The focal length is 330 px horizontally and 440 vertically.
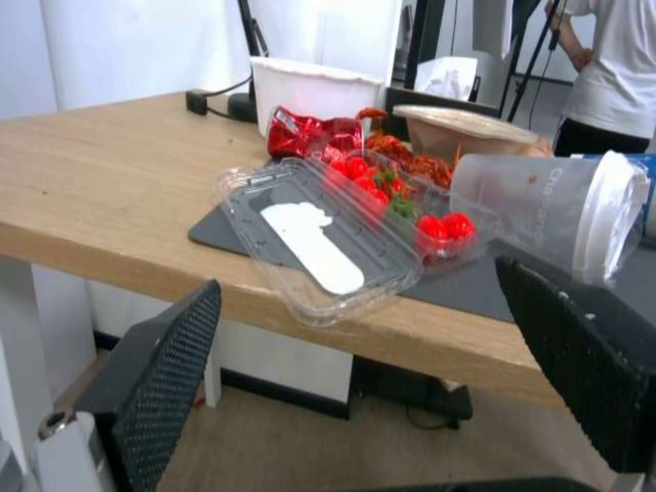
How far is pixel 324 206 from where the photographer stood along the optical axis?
0.988ft

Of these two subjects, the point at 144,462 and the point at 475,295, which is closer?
the point at 144,462

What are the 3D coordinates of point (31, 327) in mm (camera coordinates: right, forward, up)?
(-383, 419, -70)

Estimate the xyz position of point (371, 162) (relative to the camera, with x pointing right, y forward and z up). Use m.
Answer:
(0.049, 0.400, 0.082)

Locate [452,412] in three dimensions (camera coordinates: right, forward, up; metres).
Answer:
(0.391, 1.069, -0.383)

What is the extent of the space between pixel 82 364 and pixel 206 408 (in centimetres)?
43.1

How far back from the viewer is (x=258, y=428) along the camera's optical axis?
99.9cm

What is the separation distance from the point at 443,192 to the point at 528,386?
0.16 m

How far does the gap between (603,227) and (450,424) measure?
3.296 feet

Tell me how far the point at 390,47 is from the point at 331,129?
0.36 meters

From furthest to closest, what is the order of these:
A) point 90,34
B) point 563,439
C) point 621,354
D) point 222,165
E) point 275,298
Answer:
point 563,439
point 90,34
point 222,165
point 275,298
point 621,354

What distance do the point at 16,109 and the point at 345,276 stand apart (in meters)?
1.01

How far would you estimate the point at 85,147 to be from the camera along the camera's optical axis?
14.63 inches

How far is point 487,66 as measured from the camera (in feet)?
7.83

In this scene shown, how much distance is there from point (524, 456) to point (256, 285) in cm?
118.0

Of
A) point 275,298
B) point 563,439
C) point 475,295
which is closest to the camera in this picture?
point 275,298

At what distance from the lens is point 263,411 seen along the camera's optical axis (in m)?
1.05

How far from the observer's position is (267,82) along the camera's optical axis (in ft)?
1.50

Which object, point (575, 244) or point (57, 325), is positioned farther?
point (57, 325)

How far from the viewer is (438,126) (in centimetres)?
44.9

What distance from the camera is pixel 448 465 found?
998 mm

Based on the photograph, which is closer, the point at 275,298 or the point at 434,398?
the point at 275,298

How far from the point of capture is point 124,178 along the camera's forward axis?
0.32 m
